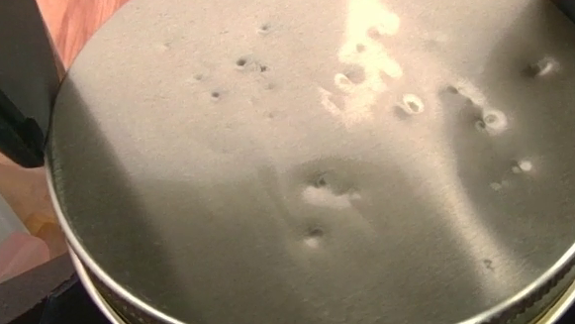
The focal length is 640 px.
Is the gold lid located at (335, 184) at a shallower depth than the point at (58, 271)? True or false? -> True.
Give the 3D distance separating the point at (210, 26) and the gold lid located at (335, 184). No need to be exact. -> Around 4 cm.
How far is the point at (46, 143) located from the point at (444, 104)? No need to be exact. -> Around 6 cm.
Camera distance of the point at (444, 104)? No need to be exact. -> Around 9 cm.
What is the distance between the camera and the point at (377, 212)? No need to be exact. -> Around 8 cm.
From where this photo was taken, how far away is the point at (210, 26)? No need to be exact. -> Around 10 cm.
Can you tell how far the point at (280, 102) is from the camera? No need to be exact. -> Around 9 cm.
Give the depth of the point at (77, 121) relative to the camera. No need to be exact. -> Around 9 cm.
